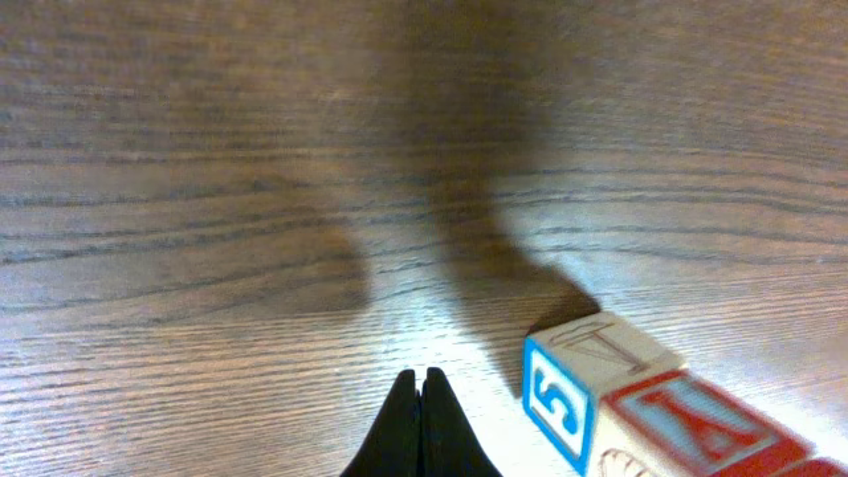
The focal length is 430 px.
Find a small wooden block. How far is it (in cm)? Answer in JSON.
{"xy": [592, 355], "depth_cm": 11.7}
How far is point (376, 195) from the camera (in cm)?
9.7
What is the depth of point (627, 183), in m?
0.124
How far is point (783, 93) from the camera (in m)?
0.135
